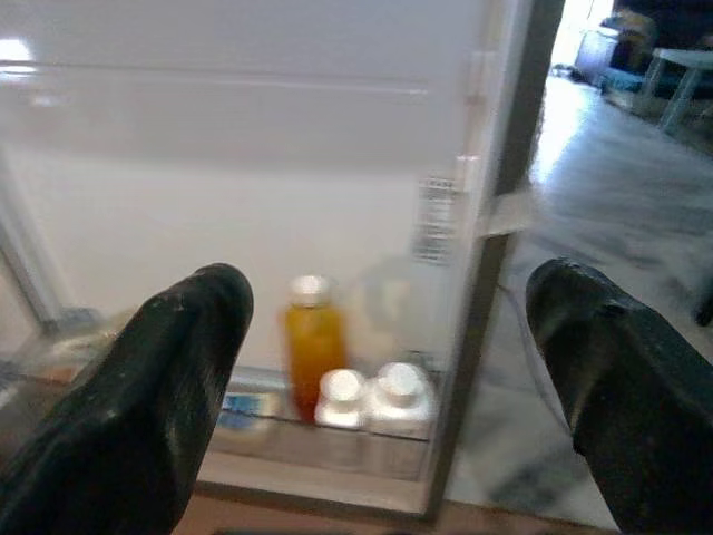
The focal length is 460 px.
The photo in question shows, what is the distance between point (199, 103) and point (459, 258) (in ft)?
0.891

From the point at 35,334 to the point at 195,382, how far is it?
67.8 cm

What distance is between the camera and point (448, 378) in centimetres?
52.1

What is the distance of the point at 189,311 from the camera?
0.074 m

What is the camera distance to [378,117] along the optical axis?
0.367m

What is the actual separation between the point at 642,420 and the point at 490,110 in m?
0.322

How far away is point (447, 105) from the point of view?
354 millimetres

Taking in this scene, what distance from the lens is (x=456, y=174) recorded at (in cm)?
38.6

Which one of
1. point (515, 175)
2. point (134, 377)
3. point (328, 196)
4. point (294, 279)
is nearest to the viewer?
point (134, 377)

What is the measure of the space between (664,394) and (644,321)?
15 mm

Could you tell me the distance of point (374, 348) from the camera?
1.713 ft

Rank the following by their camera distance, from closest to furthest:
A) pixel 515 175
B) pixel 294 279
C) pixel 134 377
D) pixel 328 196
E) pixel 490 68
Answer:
pixel 134 377 → pixel 490 68 → pixel 515 175 → pixel 328 196 → pixel 294 279

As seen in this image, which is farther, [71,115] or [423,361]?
[423,361]

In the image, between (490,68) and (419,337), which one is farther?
(419,337)

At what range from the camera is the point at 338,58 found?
34.4 centimetres

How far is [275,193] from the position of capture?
42.2 centimetres

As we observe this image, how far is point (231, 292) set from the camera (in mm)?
91

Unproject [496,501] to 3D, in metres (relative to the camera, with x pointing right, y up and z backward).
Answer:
(0.280, -0.479, -0.930)

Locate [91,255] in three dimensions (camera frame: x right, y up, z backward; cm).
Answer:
(-30.7, 1.6, -51.2)

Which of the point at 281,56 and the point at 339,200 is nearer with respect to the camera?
the point at 281,56

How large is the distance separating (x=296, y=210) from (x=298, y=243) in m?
0.039

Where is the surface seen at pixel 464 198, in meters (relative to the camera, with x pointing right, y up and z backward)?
(0.091, 0.062, -0.397)

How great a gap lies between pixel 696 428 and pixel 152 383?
71 mm
